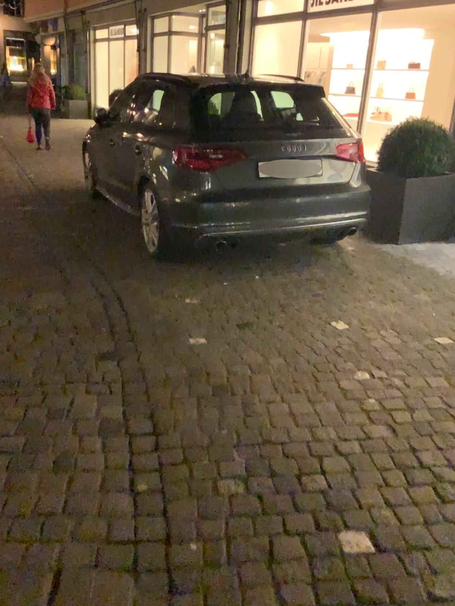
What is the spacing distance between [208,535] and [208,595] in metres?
0.23

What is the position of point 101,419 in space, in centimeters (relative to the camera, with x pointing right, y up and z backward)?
(-52, -48, -244)

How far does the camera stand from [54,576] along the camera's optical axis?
5.48 ft

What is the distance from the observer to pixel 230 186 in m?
4.03

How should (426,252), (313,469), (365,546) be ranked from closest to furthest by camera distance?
(365,546) → (313,469) → (426,252)

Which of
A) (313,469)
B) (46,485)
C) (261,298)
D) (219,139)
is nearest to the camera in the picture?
(46,485)

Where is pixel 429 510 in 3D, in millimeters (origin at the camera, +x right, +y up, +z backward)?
(672, -693, -1975)

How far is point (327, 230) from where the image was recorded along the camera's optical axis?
434cm

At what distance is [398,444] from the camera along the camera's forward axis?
2324 mm

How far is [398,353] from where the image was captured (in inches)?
122

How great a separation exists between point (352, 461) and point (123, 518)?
867 mm

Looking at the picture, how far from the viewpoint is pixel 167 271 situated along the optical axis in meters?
4.30

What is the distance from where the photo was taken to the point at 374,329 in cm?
339

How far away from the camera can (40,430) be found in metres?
2.33

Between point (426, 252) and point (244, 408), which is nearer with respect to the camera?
point (244, 408)

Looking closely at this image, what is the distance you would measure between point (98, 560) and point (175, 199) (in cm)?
278

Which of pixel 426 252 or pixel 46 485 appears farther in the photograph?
pixel 426 252

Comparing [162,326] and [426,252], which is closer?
[162,326]

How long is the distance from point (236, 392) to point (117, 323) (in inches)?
39.4

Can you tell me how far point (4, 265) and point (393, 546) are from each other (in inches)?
133

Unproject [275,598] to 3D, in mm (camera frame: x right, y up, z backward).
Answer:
(130, -814, -1638)

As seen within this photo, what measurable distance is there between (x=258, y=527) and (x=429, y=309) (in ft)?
7.39

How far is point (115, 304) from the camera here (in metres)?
3.66
